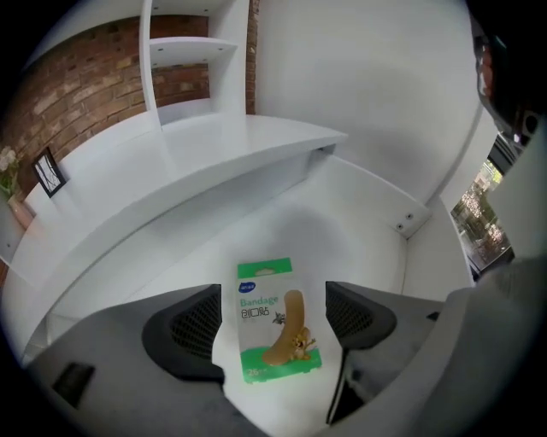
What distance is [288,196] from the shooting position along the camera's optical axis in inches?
11.60

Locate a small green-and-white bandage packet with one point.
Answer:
[272,320]

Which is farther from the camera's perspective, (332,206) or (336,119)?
(336,119)

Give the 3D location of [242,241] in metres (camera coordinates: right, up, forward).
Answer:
(-0.053, -0.040, 0.208)

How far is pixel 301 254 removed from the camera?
0.647ft

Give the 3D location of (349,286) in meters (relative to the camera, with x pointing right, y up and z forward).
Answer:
(0.045, -0.041, 0.065)

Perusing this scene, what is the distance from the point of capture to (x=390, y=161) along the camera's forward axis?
413mm

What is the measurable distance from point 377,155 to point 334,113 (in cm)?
26.6

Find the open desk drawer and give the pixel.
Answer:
[359, 214]

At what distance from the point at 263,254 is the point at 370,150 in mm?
612

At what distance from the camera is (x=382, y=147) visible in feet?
1.330

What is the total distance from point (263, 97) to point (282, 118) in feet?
0.618

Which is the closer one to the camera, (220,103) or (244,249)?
(244,249)

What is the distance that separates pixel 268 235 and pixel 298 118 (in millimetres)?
661

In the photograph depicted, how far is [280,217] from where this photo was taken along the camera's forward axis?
25.0 cm

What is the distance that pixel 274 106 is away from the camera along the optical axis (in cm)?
59.9

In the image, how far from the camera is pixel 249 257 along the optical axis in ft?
0.626

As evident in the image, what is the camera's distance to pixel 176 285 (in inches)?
5.98

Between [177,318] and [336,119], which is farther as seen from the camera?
[336,119]
